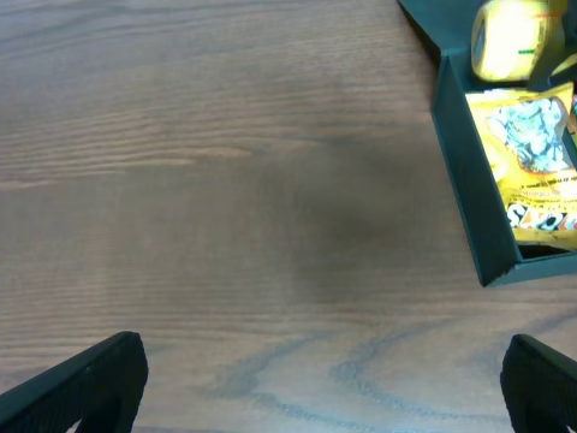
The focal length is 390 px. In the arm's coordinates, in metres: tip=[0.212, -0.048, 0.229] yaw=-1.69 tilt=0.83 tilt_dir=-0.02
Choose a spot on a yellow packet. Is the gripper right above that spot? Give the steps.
Yellow packet: pixel (559, 217)
Going straight down, the gripper lands at: (351, 364)
Offset right in the picture ≈ 0.167 m
Offset up in the picture ≈ 0.109 m
Picture right, in the arm's axes = (cos(yaw), sin(yaw)) = (cos(-1.69), sin(-1.69)) = (-0.119, -0.993)
Picture up, in the arm's axes = (-sin(yaw), cos(yaw)) = (0.993, -0.119)
Move = offset right * picture right + offset up * picture up = 0.167 * (-0.119, -0.993) + 0.109 * (0.993, -0.119) = (0.088, -0.179) m
Target = tip + move = (0.212, -0.048) + (0.088, -0.179) = (0.300, -0.227) m
Distance to move = sqrt(0.088^2 + (-0.179)^2) = 0.199 m
Lined up (within 0.02 m)? 0.199 >= 0.02, so no
